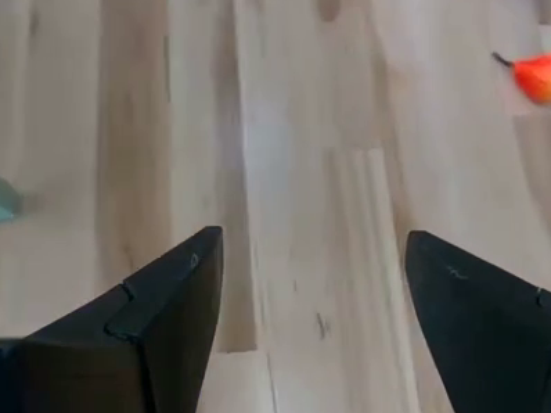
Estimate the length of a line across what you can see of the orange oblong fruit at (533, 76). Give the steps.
Actual size ~ 2.7 cm
Edge pixels: (533, 58), (533, 100)
Apparent size = 100 - 58 = 42 px
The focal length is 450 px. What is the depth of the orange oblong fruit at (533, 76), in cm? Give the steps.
Distance from the camera = focal length * actual size / apparent size = 450 * 2.7 / 42 = 28.9 cm
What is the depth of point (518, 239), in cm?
28.1
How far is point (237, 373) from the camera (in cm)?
24.3
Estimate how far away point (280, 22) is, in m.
0.30
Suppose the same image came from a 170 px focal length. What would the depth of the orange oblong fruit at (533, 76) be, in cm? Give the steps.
Distance from the camera = focal length * actual size / apparent size = 170 * 2.7 / 42 = 10.9 cm
